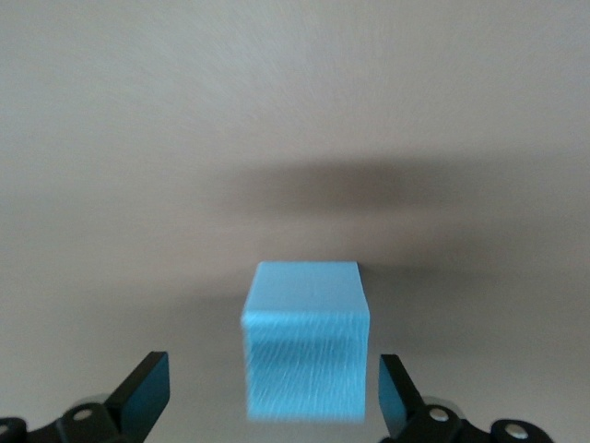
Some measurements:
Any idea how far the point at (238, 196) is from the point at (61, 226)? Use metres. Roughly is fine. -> approx 0.11 metres
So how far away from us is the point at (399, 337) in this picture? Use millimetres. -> Approximately 229 millimetres.
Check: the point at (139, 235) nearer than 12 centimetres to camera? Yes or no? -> no
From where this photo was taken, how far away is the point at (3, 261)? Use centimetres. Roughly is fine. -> I'd say 22 centimetres.
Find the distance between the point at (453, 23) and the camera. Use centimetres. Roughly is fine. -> Looks like 17 centimetres.
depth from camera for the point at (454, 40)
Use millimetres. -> It's about 177 millimetres away.
